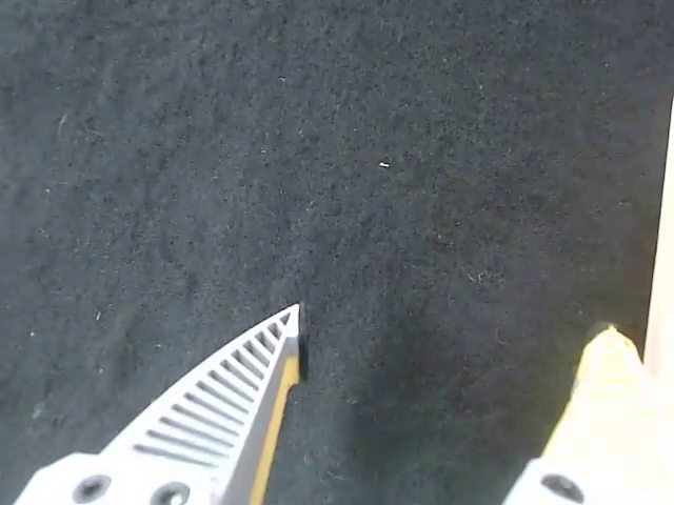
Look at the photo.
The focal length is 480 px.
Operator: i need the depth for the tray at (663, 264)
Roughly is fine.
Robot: It's about 15 cm away.
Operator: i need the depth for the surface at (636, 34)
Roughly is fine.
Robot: It's about 17 cm away.
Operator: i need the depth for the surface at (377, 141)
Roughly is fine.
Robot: It's about 17 cm away.
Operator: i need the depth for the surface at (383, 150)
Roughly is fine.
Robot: It's about 17 cm away.
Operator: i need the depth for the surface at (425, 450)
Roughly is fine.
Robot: It's about 14 cm away.
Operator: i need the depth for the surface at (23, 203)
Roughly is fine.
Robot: It's about 18 cm away.
